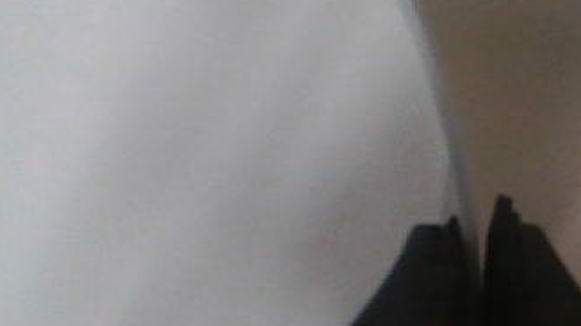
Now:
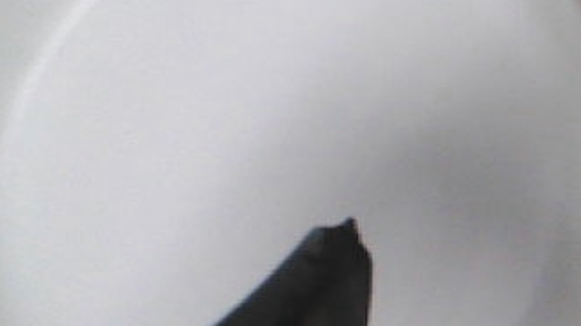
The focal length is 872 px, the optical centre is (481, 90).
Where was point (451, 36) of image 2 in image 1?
out of view
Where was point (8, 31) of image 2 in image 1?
out of view
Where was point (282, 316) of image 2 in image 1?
on the gripper
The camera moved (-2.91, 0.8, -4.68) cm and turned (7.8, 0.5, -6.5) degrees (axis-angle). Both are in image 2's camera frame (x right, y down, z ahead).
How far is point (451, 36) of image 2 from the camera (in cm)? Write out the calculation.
Same point in image 1: out of view, so can't triangulate
Estimated depth ≈ 21.8 cm
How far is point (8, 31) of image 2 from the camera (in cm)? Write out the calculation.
Same point in image 1: out of view, so can't triangulate
Estimated depth ≈ 23.1 cm
